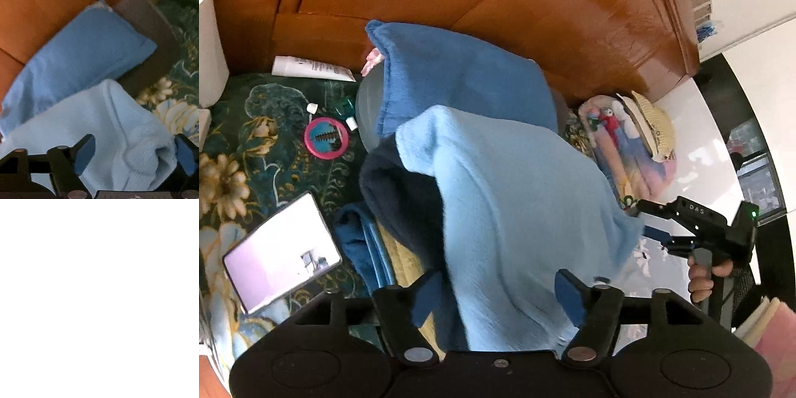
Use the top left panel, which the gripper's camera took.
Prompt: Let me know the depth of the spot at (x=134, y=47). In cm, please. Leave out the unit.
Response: 30.8

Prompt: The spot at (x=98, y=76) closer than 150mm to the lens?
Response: nope

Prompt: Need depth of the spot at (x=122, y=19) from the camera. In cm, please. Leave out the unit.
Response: 32.3

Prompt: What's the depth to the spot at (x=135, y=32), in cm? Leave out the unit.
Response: 31.4

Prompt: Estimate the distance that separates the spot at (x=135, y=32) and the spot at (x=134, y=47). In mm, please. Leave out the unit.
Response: 31

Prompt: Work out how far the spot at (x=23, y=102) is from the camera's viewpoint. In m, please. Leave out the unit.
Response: 0.391

